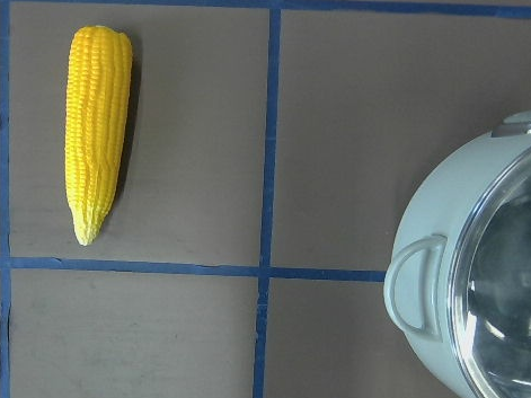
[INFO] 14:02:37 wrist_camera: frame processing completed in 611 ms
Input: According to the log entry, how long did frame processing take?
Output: Frame processing took 611 ms.
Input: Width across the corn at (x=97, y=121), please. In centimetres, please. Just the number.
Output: 5.1
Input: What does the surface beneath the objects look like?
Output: Grey-brown panels divided by blue lines
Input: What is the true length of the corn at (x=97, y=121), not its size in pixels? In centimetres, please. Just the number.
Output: 18.3
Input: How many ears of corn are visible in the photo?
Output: There is one ear of corn.
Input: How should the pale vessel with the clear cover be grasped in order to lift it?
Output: It should be held by its side handles and kept level so that the cover does not slide off.
